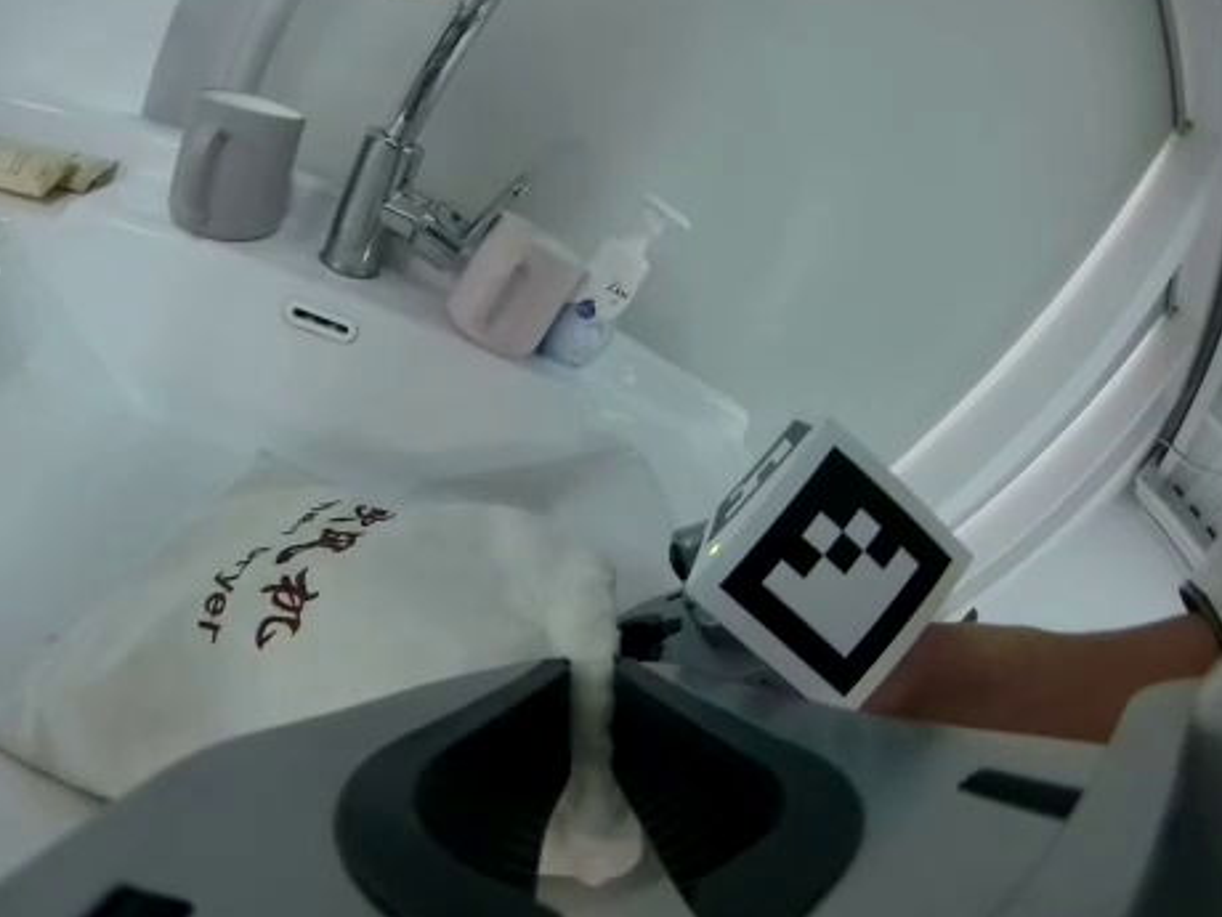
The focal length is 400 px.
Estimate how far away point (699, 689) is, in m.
0.086
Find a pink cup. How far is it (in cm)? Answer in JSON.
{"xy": [516, 288], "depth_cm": 27.4}
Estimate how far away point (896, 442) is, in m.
0.915
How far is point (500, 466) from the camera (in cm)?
35.9
